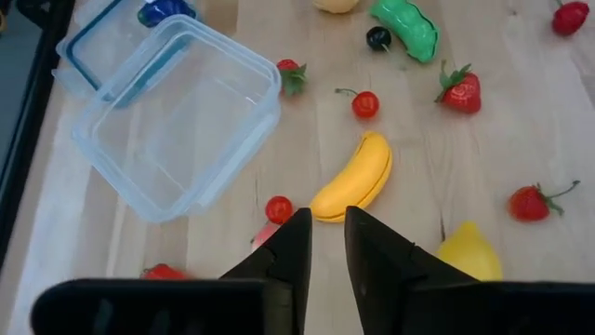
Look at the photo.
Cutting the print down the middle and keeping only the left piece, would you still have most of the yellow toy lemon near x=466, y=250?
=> no
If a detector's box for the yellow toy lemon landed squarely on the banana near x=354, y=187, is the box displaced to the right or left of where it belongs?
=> left
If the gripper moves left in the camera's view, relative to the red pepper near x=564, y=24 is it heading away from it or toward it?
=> away from it
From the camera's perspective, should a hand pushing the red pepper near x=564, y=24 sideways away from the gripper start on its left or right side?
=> left
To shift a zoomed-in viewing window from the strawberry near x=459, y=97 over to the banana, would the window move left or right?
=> left
